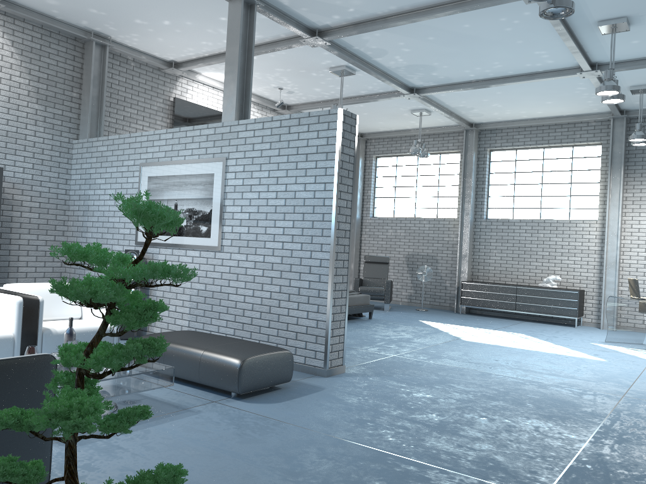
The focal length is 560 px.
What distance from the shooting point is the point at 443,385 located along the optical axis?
5.11 m

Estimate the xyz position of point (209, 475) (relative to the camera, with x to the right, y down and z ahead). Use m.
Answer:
(-0.58, 1.19, 2.85)

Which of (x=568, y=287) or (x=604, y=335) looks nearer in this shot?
(x=604, y=335)

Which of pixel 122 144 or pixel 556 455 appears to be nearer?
pixel 556 455

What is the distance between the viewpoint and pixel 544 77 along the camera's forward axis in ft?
27.1

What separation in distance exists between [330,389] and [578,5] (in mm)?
4902

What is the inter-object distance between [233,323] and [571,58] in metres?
5.85

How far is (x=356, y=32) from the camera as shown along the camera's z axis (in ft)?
22.7

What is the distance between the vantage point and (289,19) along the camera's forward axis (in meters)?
6.85

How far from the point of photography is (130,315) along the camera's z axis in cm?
183

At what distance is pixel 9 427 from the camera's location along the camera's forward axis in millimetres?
1597

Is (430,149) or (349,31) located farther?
(430,149)

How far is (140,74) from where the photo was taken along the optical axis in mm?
8668

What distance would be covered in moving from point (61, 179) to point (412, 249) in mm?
7644

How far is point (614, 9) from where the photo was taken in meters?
6.17

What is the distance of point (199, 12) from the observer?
6866 mm

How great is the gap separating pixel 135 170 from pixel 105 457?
4.60m

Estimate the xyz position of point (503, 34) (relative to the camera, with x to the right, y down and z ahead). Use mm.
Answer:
(2259, -2607, 7018)

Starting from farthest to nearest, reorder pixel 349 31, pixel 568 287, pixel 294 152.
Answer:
pixel 568 287 → pixel 349 31 → pixel 294 152

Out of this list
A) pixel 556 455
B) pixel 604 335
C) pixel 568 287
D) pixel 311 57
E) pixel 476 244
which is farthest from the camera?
pixel 476 244

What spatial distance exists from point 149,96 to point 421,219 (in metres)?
6.53

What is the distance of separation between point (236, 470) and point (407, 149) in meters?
10.8

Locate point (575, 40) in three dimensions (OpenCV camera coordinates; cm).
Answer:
(317, -254, 704)
